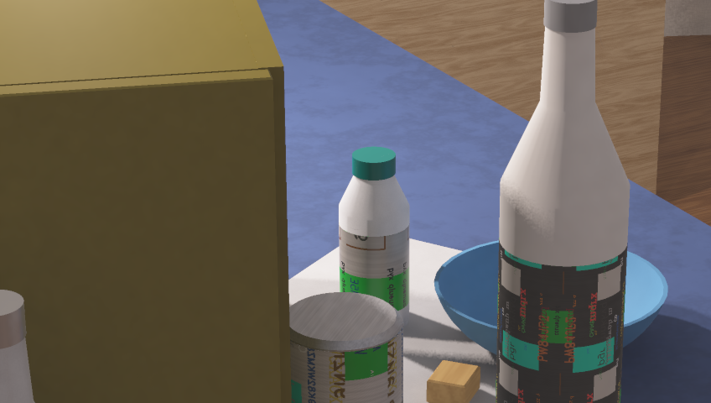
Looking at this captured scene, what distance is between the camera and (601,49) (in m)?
3.473

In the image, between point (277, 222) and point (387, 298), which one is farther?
point (387, 298)

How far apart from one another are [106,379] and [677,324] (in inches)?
20.60

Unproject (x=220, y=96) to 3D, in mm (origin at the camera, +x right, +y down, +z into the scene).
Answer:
(-67, -52, 1063)

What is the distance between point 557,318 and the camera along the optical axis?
1.241 m

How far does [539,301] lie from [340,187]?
50.9 centimetres

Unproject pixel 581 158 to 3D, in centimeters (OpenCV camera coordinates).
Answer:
(12.9, -2.5, 121.5)

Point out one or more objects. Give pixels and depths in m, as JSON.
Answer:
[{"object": "bottle", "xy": [375, 231], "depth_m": 1.451}]

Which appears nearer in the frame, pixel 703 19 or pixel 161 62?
pixel 161 62

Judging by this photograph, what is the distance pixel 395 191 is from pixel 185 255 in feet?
1.250

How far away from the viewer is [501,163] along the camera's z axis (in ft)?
5.829

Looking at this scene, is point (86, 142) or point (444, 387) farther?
point (444, 387)

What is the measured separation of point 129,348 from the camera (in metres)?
1.108

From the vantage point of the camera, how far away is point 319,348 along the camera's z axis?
1.228 metres

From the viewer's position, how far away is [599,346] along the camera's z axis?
4.116ft

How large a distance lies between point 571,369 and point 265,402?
0.213 m

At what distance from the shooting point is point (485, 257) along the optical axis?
4.954 feet

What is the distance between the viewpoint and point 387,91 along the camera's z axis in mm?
1941
